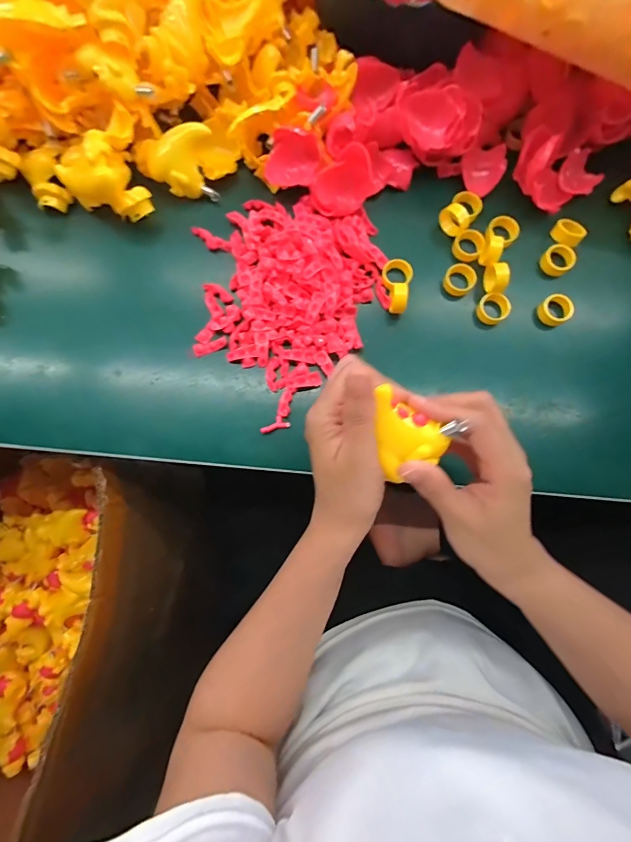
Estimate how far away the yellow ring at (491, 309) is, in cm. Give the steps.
Edges: (475, 309), (511, 309)
Physical size ≈ 3.2 cm
Size in the image = 511 − 475 = 36 px
Focal length ≈ 390 px
Depth = focal length × physical size / size in the image = 390 × 3.2 / 36 = 34.7 cm
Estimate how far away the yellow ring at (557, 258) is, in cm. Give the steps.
Edges: (538, 261), (576, 261)
Physical size ≈ 3.5 cm
Size in the image = 576 − 538 = 38 px
Depth = focal length × physical size / size in the image = 390 × 3.5 / 38 = 35.9 cm
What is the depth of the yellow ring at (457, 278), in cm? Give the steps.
Edges: (442, 280), (477, 280)
Physical size ≈ 3.1 cm
Size in the image = 477 − 442 = 35 px
Depth = focal length × physical size / size in the image = 390 × 3.1 / 35 = 34.5 cm
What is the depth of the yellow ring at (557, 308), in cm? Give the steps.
Edges: (535, 310), (575, 310)
Physical size ≈ 3.5 cm
Size in the image = 575 − 535 = 40 px
Depth = focal length × physical size / size in the image = 390 × 3.5 / 40 = 34.1 cm
